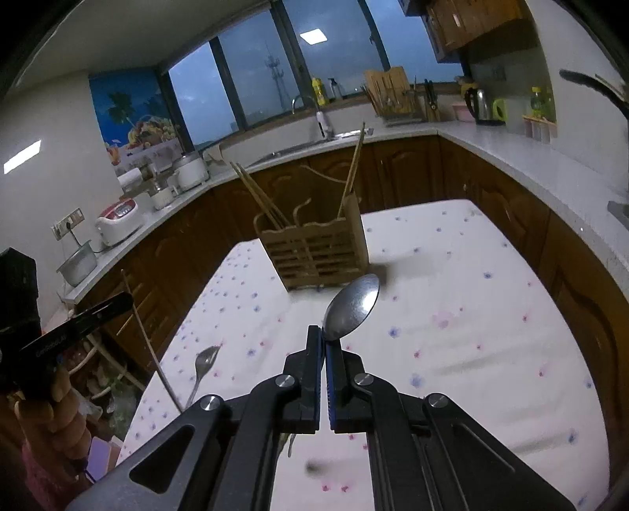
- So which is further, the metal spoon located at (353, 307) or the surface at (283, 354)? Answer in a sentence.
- Of the metal spoon located at (353, 307) and the surface at (283, 354), the more distant from the viewpoint is the surface at (283, 354).
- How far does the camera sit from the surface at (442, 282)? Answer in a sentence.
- The surface at (442, 282) has a depth from the camera of 0.321 m.
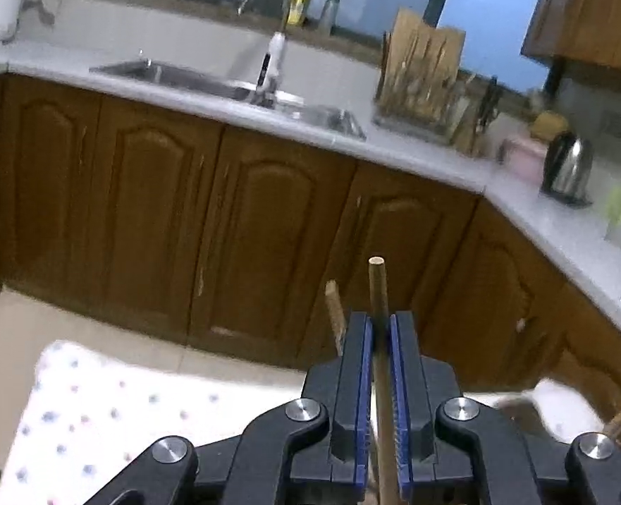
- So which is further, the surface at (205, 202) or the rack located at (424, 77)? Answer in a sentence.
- Of the surface at (205, 202) and the rack located at (424, 77), the more distant from the viewpoint is the rack located at (424, 77).
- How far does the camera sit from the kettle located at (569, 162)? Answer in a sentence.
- The kettle located at (569, 162) has a depth from the camera of 1.170 m.
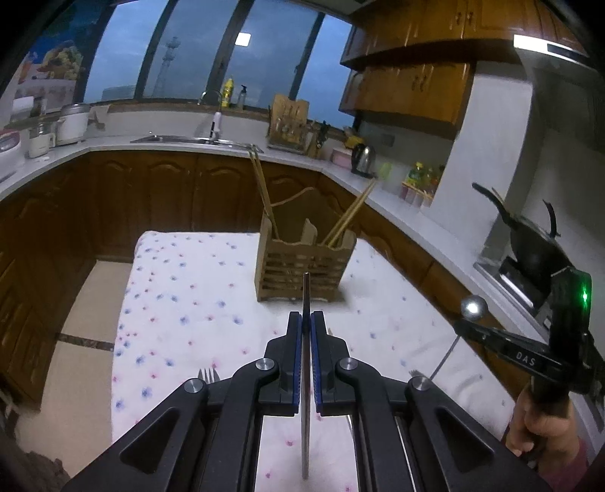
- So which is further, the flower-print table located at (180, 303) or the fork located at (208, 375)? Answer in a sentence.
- Of the flower-print table located at (180, 303) and the fork located at (208, 375), the more distant from the viewpoint is the flower-print table.
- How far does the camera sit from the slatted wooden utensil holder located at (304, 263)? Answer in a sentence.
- The slatted wooden utensil holder located at (304, 263) has a depth from the camera of 0.372 m.
